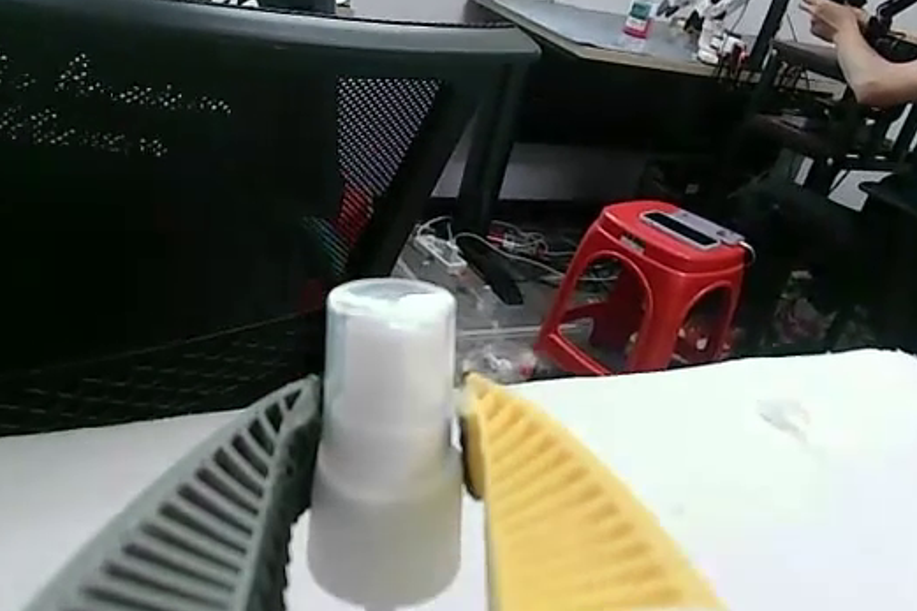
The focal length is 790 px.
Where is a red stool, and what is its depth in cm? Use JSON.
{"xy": [653, 273], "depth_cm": 155.0}
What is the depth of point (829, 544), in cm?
38.9
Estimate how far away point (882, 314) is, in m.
1.627
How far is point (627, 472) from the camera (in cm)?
40.8
